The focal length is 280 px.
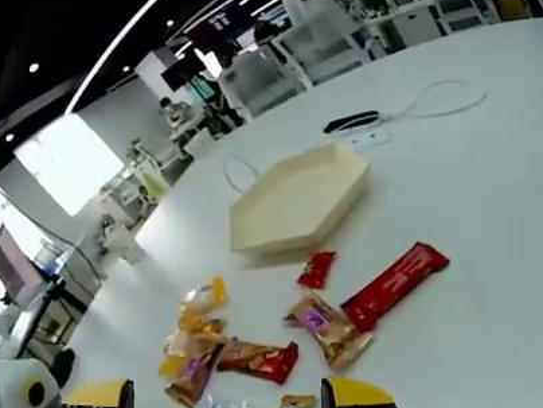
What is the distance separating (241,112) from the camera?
2027 millimetres

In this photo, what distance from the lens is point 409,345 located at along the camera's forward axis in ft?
0.542

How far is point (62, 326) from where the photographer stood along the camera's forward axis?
2.663m

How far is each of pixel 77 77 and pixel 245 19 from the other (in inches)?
127.79

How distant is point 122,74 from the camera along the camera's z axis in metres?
5.077

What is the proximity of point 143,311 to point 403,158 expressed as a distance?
0.456 m

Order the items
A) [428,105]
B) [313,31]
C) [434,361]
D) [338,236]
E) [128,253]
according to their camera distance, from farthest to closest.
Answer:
[313,31] → [128,253] → [428,105] → [338,236] → [434,361]

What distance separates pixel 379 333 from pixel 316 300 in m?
0.062

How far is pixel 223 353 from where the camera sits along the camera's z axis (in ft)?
0.782

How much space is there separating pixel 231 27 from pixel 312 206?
2620 mm

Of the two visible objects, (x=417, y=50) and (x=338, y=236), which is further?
(x=417, y=50)

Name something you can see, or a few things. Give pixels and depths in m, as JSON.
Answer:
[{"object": "tray", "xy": [300, 199], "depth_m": 0.394}]

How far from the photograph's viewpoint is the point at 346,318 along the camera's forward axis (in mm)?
201

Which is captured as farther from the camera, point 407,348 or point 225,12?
point 225,12

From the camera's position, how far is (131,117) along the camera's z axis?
528.2 centimetres

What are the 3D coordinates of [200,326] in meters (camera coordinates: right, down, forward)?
(-0.076, 0.134, 0.285)

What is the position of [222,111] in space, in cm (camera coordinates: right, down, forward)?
(-69.5, -141.9, 410.9)

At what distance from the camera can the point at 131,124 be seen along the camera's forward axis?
5.246 metres
